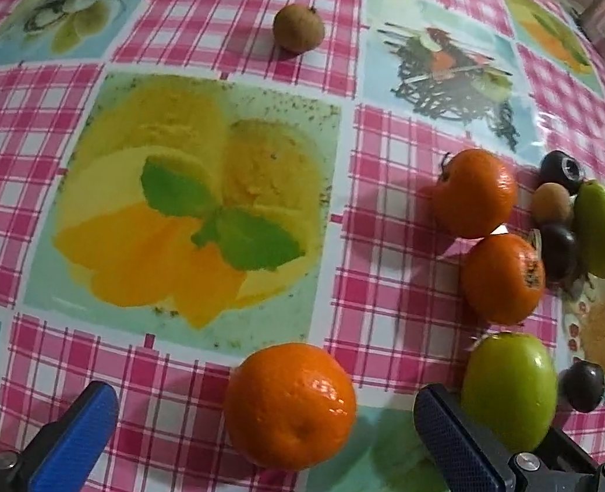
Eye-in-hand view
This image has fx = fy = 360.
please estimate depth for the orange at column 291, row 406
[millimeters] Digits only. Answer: 86
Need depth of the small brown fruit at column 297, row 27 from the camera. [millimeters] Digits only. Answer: 143
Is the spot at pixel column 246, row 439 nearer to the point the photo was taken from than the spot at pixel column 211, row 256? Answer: yes
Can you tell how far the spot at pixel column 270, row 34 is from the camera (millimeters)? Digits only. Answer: 163
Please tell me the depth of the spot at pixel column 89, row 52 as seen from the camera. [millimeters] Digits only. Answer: 145
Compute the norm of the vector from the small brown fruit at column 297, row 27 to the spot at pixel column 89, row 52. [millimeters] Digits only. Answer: 109
